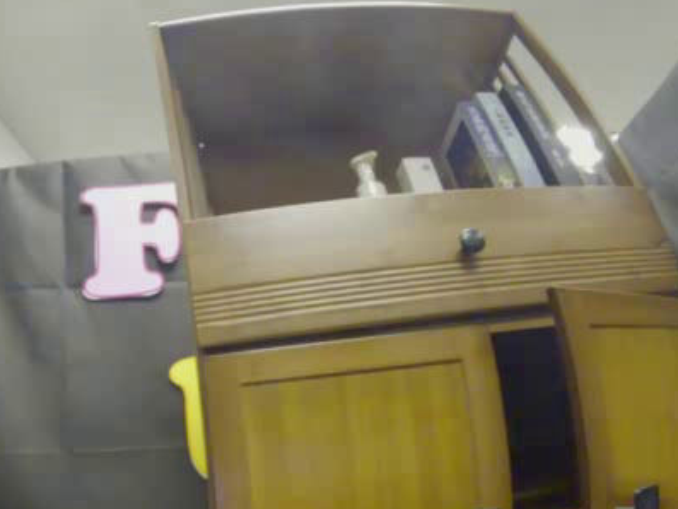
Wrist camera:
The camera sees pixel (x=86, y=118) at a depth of 267.6 cm.
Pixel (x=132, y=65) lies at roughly 248.0 cm from the camera.
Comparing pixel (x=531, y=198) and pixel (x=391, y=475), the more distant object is pixel (x=531, y=198).
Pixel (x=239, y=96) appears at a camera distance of 99.2 cm.
